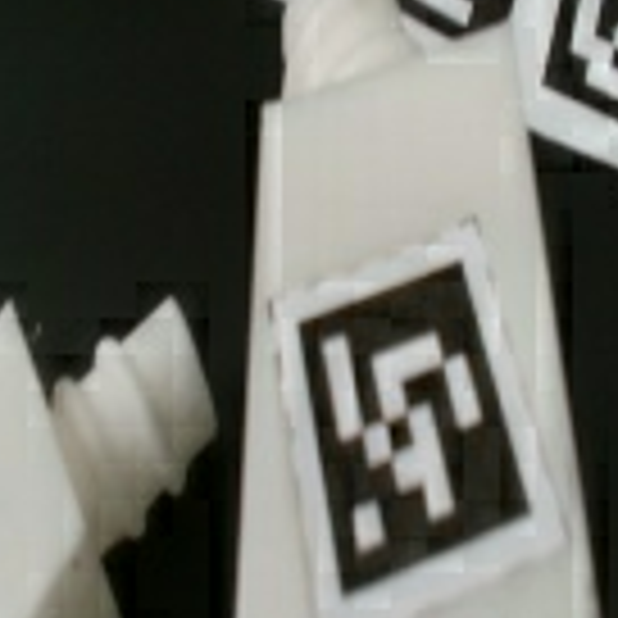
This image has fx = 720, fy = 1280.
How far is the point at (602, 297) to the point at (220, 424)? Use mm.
99 mm
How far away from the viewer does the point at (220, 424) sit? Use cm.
17.5 cm
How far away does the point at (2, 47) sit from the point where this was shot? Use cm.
22.2 cm
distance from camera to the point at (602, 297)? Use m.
0.182 m
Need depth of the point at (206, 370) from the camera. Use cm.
18.0 cm
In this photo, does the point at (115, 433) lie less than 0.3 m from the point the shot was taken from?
Yep
